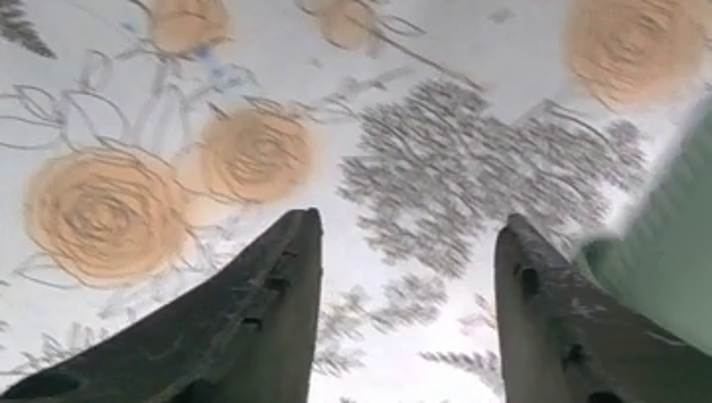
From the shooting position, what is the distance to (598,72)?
0.727 ft

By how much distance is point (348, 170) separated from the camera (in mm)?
227

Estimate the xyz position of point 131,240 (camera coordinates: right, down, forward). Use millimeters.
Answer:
(-59, 10, 230)

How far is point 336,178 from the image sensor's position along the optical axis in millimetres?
228

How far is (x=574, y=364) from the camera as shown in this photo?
82 mm

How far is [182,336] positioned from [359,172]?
13.9 centimetres

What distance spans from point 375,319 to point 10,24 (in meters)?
0.13

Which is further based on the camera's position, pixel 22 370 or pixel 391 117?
pixel 22 370

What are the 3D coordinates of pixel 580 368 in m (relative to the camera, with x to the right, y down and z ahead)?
(0.022, 0.016, 0.081)

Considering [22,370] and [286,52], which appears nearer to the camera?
[286,52]

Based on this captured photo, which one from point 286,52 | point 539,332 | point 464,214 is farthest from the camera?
point 464,214

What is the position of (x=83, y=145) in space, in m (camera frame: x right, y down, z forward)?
(-0.067, -0.014, 0.215)

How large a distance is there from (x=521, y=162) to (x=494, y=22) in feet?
0.14

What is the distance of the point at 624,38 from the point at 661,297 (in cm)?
11.2

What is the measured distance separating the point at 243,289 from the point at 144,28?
4.50 inches

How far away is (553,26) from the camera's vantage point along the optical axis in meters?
0.21

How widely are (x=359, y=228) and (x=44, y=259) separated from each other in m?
0.08

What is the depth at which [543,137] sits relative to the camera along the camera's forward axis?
229 millimetres

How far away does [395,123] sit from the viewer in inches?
8.74

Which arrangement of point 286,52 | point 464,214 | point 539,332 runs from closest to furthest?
point 539,332 → point 286,52 → point 464,214

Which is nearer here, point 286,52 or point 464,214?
point 286,52

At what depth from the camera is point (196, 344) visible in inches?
3.55

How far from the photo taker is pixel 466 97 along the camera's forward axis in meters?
0.22
